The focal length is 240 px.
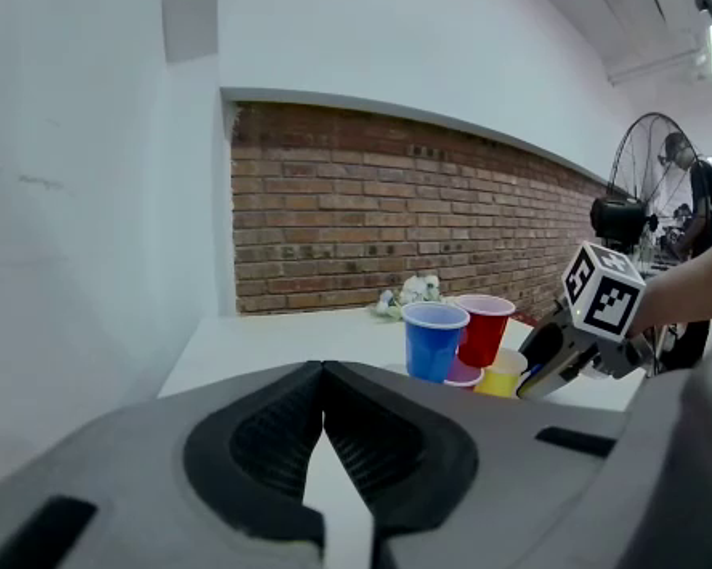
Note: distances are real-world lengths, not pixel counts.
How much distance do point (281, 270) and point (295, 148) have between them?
0.437 meters

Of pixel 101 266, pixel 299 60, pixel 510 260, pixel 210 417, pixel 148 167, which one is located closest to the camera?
pixel 210 417

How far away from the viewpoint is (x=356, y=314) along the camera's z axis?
67.4 cm

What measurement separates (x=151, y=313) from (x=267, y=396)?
0.580 m

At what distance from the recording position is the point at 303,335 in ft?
1.752

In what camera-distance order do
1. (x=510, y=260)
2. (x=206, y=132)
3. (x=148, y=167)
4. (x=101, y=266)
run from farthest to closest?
(x=510, y=260) > (x=206, y=132) > (x=148, y=167) > (x=101, y=266)

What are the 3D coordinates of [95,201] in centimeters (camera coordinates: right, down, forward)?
(-40.8, -11.6, 23.6)

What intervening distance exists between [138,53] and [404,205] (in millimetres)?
973

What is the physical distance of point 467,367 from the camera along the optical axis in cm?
29.0

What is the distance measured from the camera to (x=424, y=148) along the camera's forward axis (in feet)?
3.038

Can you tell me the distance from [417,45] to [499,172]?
0.767 metres

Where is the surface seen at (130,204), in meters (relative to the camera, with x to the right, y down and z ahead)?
(-0.454, -0.148, 0.346)

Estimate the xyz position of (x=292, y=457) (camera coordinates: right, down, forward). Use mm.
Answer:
(-23, 72, 88)

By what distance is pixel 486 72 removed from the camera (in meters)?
0.783

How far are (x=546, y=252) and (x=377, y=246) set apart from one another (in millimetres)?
1282

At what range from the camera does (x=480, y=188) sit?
1089 millimetres

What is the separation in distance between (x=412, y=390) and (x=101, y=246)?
47.6cm

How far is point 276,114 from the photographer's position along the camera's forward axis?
680 millimetres

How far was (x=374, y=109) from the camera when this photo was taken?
2.416 feet

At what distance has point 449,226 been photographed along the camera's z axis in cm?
105.7

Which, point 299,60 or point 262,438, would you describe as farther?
point 299,60

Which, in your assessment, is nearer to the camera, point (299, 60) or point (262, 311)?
point (299, 60)

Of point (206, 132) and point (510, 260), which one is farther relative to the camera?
point (510, 260)
